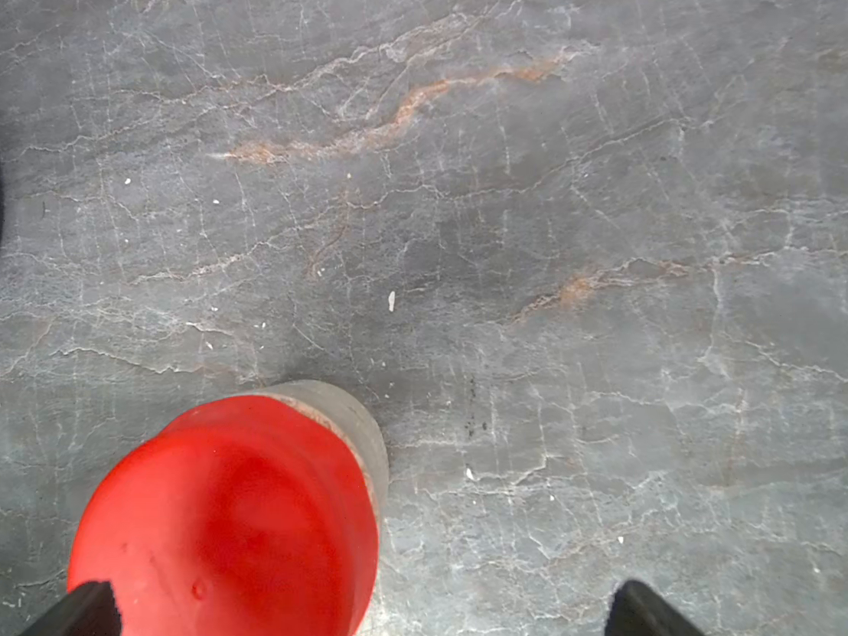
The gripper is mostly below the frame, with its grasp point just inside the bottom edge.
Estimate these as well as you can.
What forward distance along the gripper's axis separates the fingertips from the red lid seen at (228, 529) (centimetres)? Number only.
1.7
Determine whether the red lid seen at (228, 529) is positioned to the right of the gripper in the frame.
Nope
